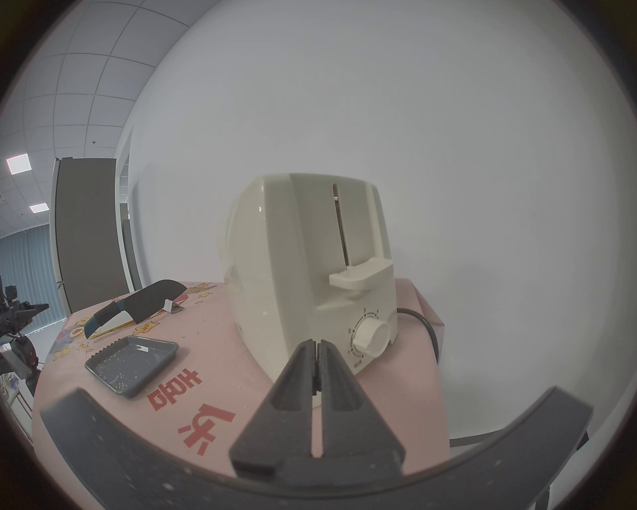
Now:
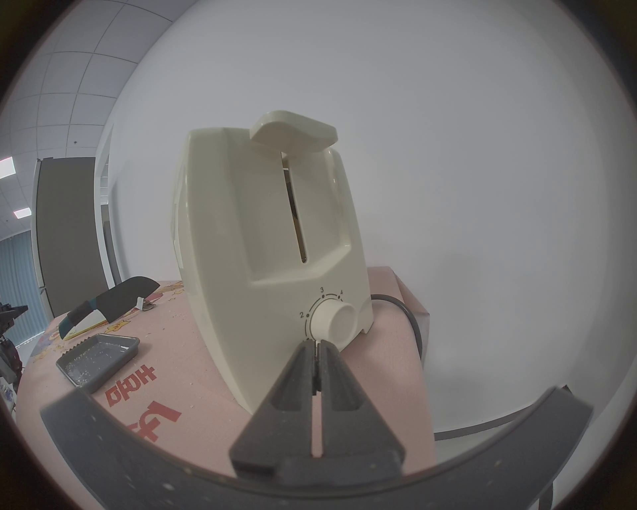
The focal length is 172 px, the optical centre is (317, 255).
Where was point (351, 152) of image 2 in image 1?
[377, 169]
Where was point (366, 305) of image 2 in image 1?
[392, 317]
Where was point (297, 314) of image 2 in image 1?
[346, 330]
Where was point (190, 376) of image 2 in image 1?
[236, 379]
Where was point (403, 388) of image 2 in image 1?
[424, 389]
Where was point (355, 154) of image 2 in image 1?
[380, 171]
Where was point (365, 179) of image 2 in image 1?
[390, 195]
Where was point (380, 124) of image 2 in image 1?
[404, 141]
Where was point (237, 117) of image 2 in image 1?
[263, 128]
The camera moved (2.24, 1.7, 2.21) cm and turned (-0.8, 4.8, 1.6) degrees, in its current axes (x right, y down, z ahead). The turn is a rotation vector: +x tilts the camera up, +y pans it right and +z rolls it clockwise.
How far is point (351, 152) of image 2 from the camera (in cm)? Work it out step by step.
In image 1: (377, 169)
Lens distortion: too large to triangulate
Depth ≈ 29.7 cm
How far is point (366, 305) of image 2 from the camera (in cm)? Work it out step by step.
In image 1: (392, 317)
Lens distortion: too large to triangulate
Depth ≈ 13.8 cm
